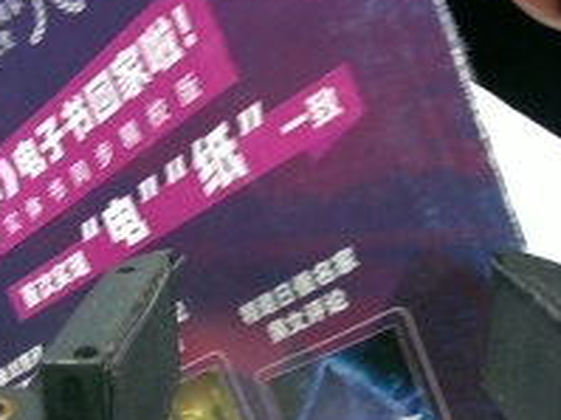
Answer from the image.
Estimate the distance between the camera and point (111,308). Answer in centimetres.

roughly 8 cm

how far away is point (38,162) from the camera in this shot
Answer in centimetres.

roughly 16 cm

how far apart point (393,198) and point (83,156)
Answer in centimetres.

roughly 8 cm

